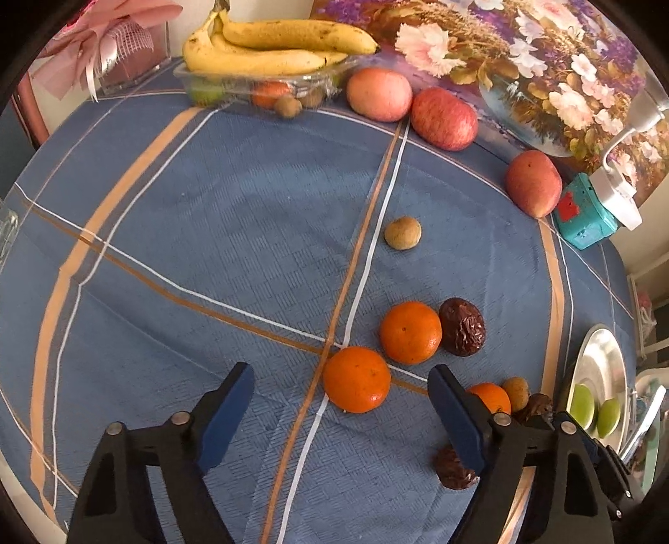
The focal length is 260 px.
Width across the mandarin, please. Round it. Tell me briefly.

Roughly 4 centimeters.

Which sits in front relative to the camera, the lone small brown fruit or the mandarin? Answer in a sentence.

The mandarin is closest.

I'd like to know the distance between the lone small brown fruit at (402, 232) and the mandarin at (356, 379). Round it. Tell me briefly.

Straight line: 10 centimeters.

